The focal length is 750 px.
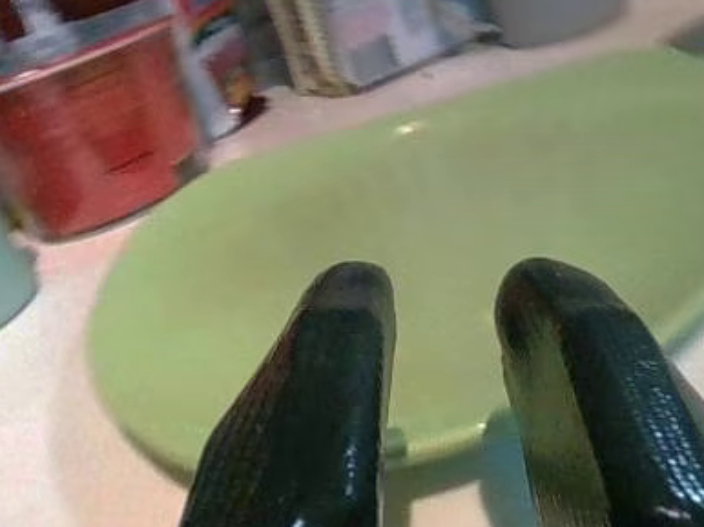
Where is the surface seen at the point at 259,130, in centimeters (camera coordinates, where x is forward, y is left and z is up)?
(48.5, 6.0, 8.8)

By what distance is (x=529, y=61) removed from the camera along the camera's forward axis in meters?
0.415

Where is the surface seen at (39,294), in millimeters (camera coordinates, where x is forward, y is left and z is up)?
(344, 142, -14)

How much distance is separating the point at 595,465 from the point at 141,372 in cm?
17.5

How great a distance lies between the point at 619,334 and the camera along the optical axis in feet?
0.241

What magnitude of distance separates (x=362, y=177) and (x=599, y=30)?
0.655 feet

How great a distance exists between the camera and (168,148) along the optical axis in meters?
0.400

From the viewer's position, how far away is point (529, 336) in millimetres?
88

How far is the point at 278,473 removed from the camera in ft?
0.209

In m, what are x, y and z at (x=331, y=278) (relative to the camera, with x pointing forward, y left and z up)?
(0.095, 0.003, -0.002)

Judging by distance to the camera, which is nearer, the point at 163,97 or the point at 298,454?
the point at 298,454

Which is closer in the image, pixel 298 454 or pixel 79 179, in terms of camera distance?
pixel 298 454

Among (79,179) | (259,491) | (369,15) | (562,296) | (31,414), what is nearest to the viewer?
(259,491)

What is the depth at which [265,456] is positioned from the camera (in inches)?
2.58

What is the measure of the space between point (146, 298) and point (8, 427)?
5.9 centimetres

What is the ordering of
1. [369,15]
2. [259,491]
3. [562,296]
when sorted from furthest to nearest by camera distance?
[369,15] > [562,296] > [259,491]

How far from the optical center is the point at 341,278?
3.72 inches

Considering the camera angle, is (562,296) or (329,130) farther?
(329,130)

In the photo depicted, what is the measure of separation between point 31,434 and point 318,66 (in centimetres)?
31.8

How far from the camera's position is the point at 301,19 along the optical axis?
46.3cm

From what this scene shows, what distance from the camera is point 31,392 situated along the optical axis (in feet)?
0.842

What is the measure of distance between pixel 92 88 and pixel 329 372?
0.334m

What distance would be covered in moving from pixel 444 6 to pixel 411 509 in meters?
0.383
